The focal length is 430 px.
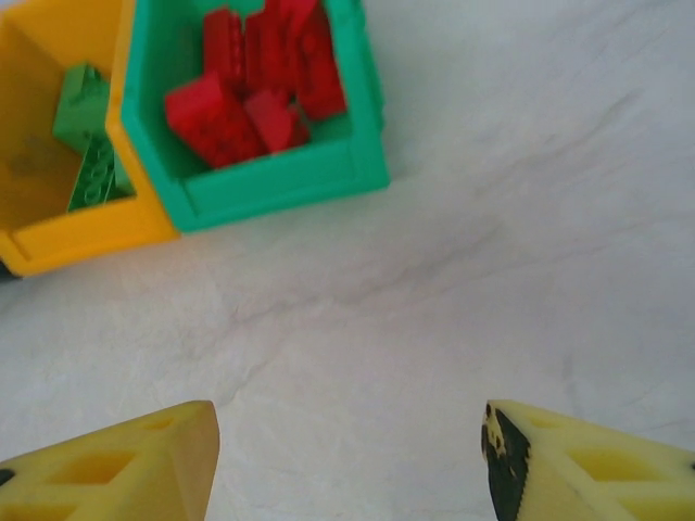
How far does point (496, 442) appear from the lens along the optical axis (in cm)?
8.5

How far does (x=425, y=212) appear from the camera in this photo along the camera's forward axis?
22.8 centimetres

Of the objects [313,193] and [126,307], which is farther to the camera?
[126,307]

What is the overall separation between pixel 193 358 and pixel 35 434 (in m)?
0.117

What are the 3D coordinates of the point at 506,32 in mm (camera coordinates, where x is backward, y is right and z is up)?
(-251, 98, 137)

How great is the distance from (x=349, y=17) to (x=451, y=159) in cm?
9.0

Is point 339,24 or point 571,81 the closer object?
point 339,24

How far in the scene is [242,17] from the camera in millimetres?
288

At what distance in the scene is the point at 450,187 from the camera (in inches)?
9.00

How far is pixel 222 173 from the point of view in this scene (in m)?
0.215

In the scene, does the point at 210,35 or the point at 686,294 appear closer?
the point at 686,294

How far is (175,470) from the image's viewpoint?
7.2cm

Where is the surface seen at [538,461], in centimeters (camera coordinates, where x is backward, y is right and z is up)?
(-6.8, 3.1, -3.2)

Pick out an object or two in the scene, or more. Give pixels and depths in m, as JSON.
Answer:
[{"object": "red bricks", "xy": [255, 92], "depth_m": 0.266}]

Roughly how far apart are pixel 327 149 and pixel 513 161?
0.324 feet

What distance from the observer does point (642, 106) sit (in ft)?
0.692

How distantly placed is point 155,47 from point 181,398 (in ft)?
0.636

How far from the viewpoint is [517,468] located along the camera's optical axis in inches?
2.96
